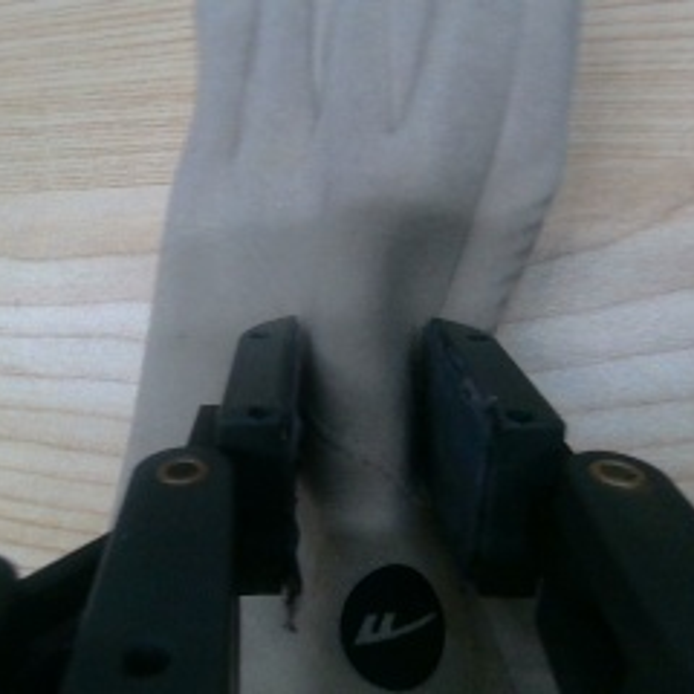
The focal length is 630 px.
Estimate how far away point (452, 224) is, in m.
0.107
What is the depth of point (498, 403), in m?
0.075
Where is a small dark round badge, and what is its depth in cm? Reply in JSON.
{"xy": [391, 626], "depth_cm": 8.3}
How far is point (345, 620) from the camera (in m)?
0.083
